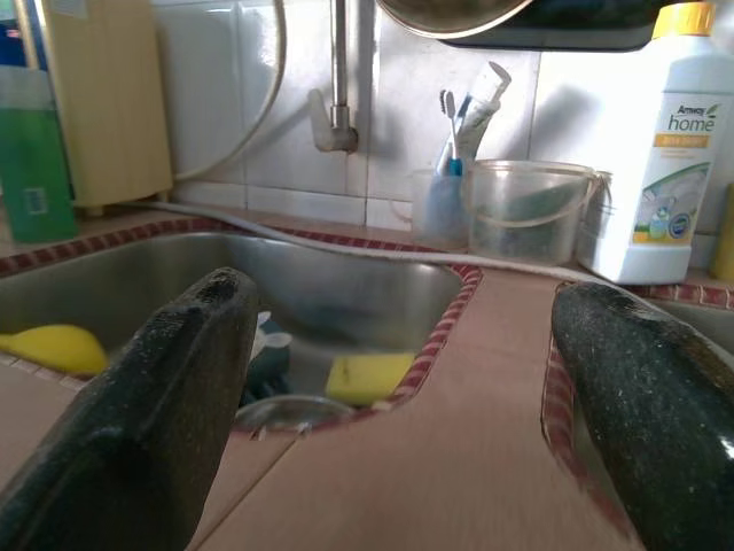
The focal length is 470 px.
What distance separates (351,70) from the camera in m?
0.560

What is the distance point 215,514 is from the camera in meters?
0.166

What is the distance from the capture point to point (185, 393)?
0.062 metres

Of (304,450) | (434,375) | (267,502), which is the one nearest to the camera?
(267,502)

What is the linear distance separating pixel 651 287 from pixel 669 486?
0.415 m

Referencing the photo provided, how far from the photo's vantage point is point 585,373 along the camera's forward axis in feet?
0.285

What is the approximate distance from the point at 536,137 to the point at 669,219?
16.8cm

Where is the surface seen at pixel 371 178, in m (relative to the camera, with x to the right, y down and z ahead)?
(0.004, -0.116, 0.593)

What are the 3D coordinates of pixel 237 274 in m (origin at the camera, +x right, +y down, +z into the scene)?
(-0.027, 0.001, 0.097)

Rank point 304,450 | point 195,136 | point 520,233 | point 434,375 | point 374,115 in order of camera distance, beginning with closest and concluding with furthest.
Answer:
point 304,450 → point 434,375 → point 520,233 → point 374,115 → point 195,136

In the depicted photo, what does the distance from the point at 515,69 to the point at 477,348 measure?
34.1cm

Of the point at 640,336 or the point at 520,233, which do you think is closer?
the point at 640,336

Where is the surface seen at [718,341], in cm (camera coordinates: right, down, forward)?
(30.7, 6.4, 40.3)

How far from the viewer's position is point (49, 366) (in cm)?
26.1

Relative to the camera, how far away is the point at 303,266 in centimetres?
55.8

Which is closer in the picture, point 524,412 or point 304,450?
point 304,450

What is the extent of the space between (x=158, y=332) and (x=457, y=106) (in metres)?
0.513

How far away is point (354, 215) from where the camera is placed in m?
0.615

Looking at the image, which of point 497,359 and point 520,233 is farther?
point 520,233

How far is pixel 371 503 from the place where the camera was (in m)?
0.173

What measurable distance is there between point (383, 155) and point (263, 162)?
181mm

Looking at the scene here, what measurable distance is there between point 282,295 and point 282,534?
1.418 feet

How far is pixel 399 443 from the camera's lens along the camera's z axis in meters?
0.206
